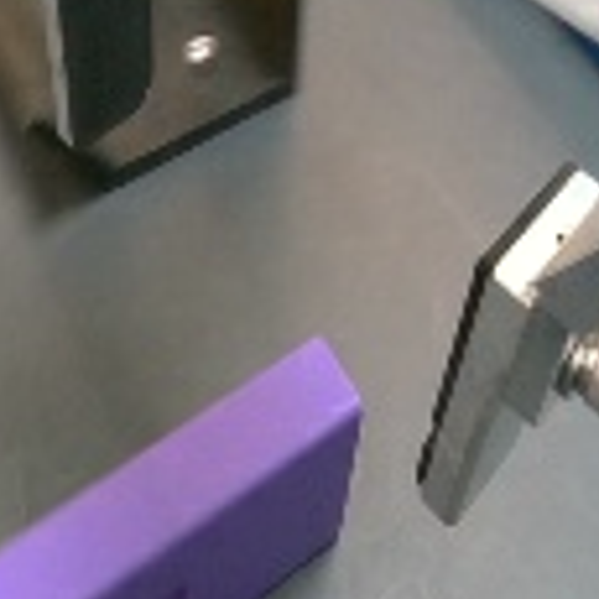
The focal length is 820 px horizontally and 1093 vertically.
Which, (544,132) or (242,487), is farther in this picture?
(544,132)

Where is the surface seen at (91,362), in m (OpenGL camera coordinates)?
(-0.067, -0.015, -0.259)

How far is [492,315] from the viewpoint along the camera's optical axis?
0.368 ft

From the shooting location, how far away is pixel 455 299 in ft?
0.926

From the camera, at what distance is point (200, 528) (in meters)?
0.179

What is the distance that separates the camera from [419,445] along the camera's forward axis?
253 millimetres

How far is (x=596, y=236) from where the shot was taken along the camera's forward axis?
10.2 cm

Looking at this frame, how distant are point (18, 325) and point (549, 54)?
0.222 meters

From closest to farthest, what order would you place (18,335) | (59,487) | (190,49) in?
1. (59,487)
2. (18,335)
3. (190,49)

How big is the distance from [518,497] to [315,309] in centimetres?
7.8

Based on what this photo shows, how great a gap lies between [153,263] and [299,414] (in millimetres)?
105

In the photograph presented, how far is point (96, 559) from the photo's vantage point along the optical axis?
0.171 metres

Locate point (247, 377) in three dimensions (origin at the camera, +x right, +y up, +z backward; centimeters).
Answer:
(-1.7, -1.9, -26.1)

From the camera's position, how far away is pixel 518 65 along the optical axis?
0.341 meters

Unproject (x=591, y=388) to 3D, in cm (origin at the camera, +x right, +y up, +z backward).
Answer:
(4.1, -1.0, -12.0)

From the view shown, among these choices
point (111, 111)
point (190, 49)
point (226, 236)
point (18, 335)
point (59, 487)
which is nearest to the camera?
point (111, 111)

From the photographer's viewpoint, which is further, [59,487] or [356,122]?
[356,122]

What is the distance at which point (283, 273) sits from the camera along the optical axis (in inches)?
11.12

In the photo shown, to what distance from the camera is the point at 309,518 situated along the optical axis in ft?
0.699

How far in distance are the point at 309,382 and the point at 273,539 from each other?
0.033m

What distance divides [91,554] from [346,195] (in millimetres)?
160

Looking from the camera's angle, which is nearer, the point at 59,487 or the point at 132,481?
the point at 132,481

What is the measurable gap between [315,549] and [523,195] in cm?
13.5
